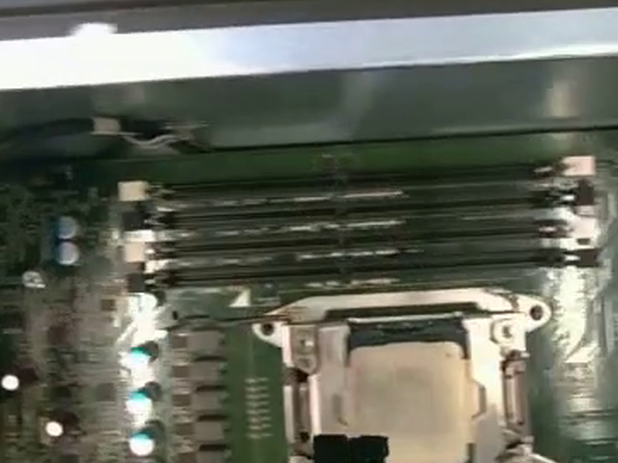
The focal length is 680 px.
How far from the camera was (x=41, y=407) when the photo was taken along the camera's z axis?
0.238 metres

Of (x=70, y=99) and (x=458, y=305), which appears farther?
(x=458, y=305)

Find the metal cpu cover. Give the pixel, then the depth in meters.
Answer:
(513, 382), 0.232 meters

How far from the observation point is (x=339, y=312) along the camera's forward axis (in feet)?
0.773

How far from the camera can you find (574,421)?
238mm

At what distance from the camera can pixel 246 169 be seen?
236 millimetres

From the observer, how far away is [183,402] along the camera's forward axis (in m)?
0.237

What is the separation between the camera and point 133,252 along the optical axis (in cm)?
22.2

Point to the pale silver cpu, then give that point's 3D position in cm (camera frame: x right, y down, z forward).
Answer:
(409,392), at (3.4, 5.4, 23.0)

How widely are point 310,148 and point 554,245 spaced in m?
0.091

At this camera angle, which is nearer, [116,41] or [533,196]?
[116,41]

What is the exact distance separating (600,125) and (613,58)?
0.488 feet

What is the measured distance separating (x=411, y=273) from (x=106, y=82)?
163mm

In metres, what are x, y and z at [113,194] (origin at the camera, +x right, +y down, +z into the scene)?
(-0.069, -0.013, 0.237)

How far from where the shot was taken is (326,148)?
23.4 centimetres

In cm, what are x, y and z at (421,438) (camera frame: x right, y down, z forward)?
(3.8, 7.0, 23.0)

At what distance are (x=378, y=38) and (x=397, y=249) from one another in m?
0.153

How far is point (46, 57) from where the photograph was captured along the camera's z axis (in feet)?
0.294

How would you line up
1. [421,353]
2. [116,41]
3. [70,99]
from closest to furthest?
[116,41], [70,99], [421,353]
